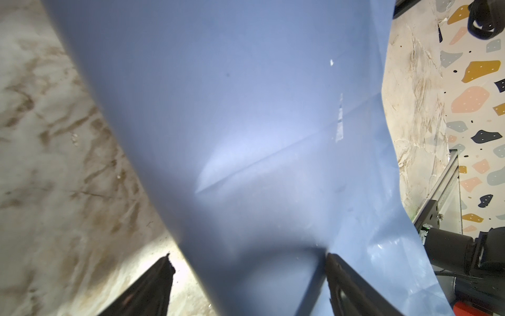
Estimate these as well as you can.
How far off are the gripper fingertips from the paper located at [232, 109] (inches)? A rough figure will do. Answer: About 3 inches.
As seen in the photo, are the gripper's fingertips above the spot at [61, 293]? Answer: Yes.
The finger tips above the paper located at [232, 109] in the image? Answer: No.
